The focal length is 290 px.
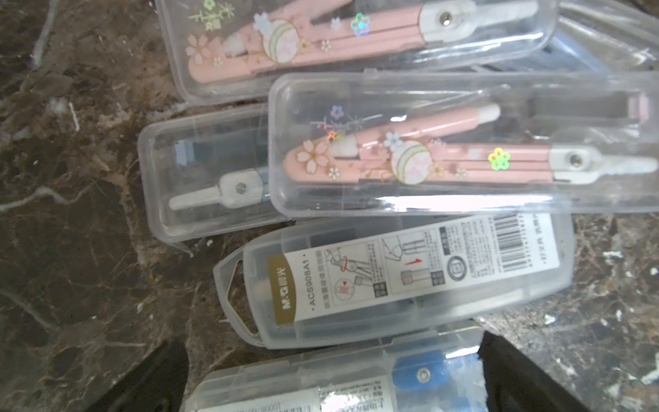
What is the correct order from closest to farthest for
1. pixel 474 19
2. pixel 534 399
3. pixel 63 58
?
pixel 534 399, pixel 474 19, pixel 63 58

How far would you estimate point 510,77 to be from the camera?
9.8 cm

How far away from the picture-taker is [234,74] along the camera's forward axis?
0.11 meters

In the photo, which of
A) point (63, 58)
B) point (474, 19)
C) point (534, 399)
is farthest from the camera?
point (63, 58)

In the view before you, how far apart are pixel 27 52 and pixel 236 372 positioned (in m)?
0.16

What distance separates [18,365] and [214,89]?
14.1 centimetres

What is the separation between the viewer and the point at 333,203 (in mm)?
97

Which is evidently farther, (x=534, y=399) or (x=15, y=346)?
(x=15, y=346)

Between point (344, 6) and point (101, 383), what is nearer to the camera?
point (344, 6)

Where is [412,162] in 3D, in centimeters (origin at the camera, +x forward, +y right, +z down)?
(9.5, 2.7, -1.4)

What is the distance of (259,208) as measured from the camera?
12.4cm

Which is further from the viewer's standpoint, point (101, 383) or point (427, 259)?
point (101, 383)

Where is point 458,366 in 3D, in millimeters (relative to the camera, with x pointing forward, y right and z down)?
(113, 49, 56)

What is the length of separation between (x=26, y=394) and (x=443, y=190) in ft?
0.62

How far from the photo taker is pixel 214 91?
11.7 centimetres

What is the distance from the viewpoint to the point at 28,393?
0.13 metres

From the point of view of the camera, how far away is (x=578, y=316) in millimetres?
132

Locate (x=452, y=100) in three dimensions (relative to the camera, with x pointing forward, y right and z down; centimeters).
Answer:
(9.7, 4.2, -3.4)

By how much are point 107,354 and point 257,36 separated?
0.460ft

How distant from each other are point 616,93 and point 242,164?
138mm

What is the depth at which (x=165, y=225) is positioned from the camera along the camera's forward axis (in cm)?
12.9

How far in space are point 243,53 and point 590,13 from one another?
0.14 metres

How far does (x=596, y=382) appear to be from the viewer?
0.436 ft
